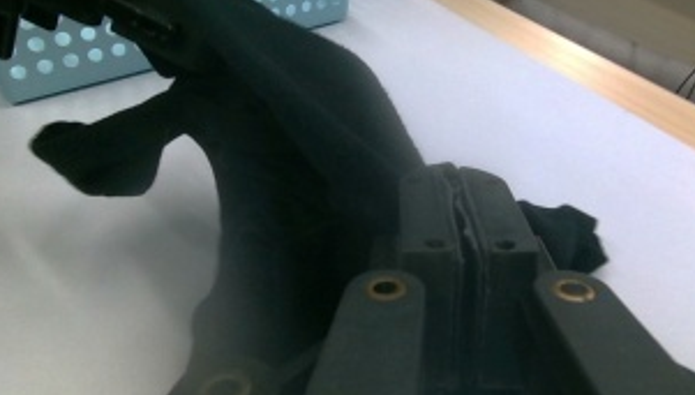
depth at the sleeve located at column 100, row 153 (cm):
18.9
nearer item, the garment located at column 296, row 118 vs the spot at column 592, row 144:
garment located at column 296, row 118
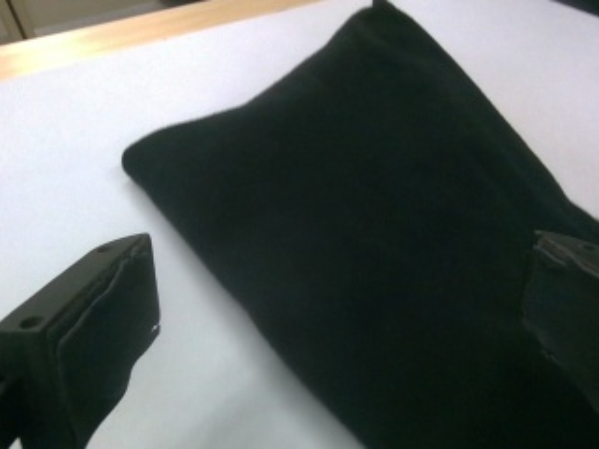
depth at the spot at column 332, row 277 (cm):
18.3
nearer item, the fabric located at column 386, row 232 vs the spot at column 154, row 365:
spot at column 154, row 365
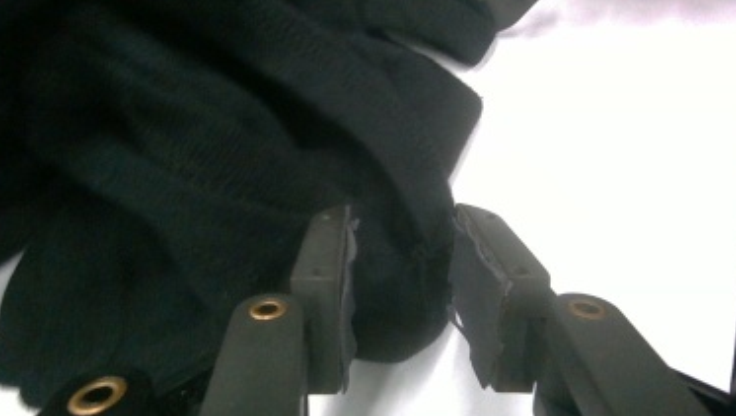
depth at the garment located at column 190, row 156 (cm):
10.8
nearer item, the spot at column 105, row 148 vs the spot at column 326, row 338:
spot at column 326, row 338
